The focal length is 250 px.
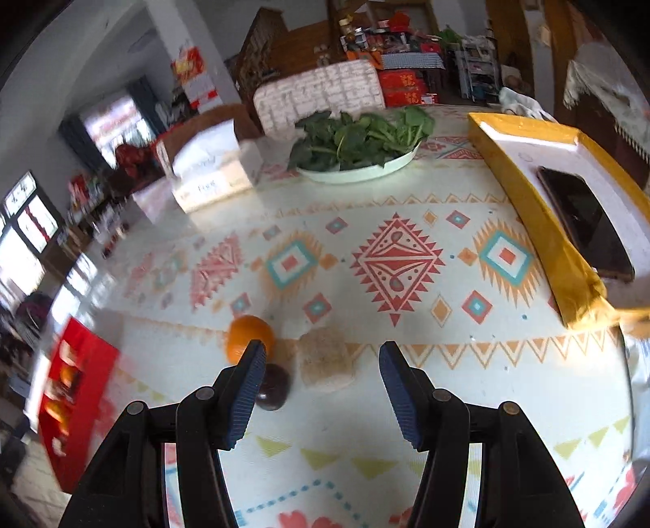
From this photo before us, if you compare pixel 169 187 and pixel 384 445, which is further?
pixel 169 187

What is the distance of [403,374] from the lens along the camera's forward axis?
0.270 ft

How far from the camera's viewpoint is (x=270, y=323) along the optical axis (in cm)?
18.6

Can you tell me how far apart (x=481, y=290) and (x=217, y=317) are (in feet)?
0.702

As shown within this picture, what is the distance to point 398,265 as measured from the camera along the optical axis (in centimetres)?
18.3

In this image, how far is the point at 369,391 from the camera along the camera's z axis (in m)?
0.134

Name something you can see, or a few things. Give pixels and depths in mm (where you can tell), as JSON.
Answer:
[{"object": "yellow box", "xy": [539, 211]}, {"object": "beige block", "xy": [325, 359], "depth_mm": 127}, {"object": "dark fruit", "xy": [272, 385], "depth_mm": 131}, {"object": "phone", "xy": [586, 221]}]

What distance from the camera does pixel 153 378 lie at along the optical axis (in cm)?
18.5

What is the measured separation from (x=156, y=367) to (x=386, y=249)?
0.784ft

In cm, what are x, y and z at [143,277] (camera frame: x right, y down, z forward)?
(-26.7, -0.5, 30.6)

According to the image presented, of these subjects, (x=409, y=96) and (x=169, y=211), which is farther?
(x=409, y=96)

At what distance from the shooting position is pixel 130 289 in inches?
11.85

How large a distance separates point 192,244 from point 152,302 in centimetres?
9.6

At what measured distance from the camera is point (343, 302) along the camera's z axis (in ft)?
0.586

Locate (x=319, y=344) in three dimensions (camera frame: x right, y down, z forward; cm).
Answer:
(-0.1, 3.5, 13.3)

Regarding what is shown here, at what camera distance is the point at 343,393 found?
0.454 feet

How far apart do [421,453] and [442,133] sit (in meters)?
0.406

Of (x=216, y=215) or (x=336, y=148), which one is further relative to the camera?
(x=216, y=215)
